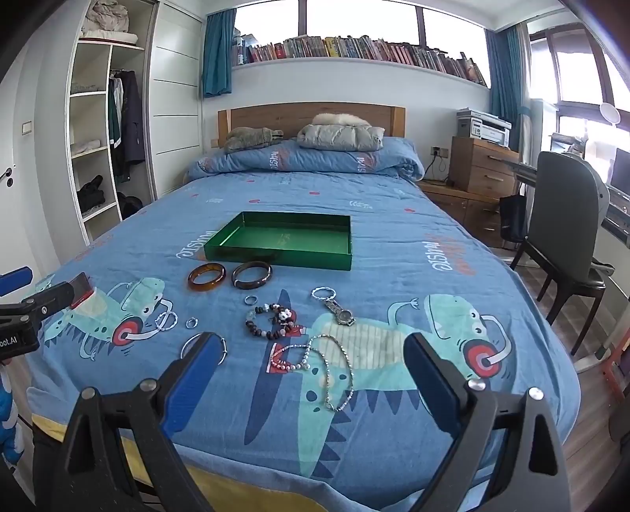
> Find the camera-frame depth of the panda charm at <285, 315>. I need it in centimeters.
Looks like 33.7cm.
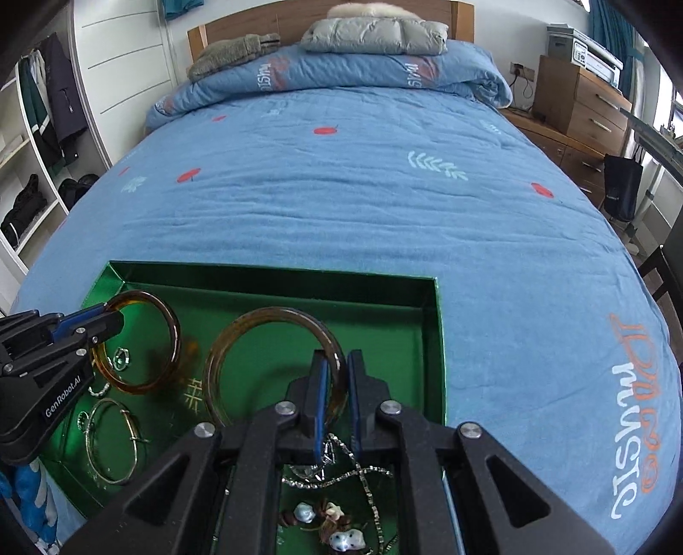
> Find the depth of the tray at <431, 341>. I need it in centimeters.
Looks like 14.3cm.
